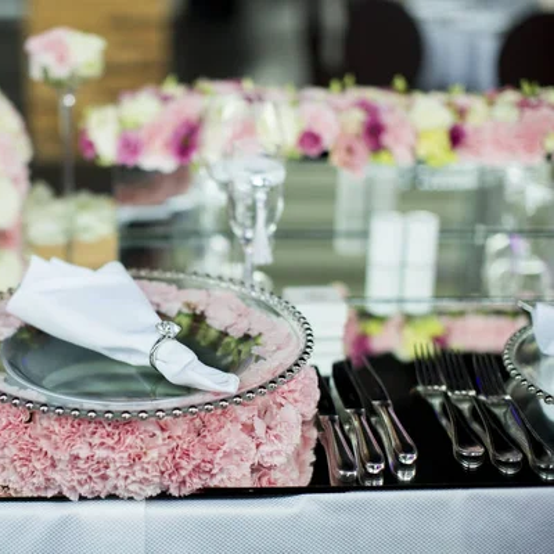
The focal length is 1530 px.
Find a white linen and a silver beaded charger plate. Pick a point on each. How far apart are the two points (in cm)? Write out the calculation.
White linen: pixel (107, 320), depth ≈ 144.2 cm
Silver beaded charger plate: pixel (125, 384), depth ≈ 138.4 cm
Gap in the image plane ≈ 5.9 cm
Depth gap = 144.2 - 138.4 = 5.8 cm
Distance = √(gap in the image plane² + depth gap²) = √(5.9² + 5.8²) = 8.3 cm
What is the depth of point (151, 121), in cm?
211.3
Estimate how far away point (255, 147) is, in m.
1.663
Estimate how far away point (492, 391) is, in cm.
145.7
